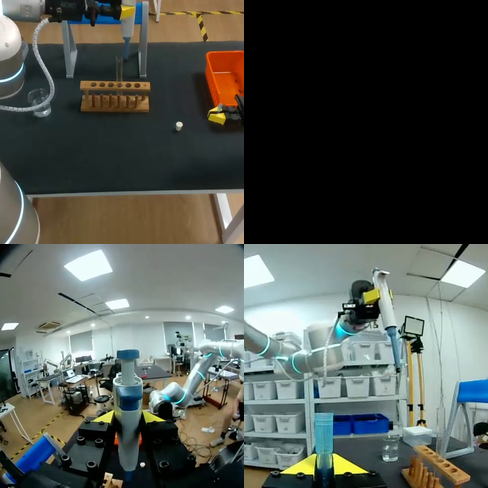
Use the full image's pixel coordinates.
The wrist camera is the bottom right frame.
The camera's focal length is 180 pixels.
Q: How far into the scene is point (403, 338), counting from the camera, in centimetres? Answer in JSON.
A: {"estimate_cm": 208.5}
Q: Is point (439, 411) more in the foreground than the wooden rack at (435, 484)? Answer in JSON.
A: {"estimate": false}
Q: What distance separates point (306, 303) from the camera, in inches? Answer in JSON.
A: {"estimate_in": 106.6}
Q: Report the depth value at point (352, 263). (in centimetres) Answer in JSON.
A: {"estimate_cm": 208.9}
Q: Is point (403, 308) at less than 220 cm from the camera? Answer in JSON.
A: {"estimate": false}
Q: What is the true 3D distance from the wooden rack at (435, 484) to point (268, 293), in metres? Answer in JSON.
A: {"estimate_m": 3.034}
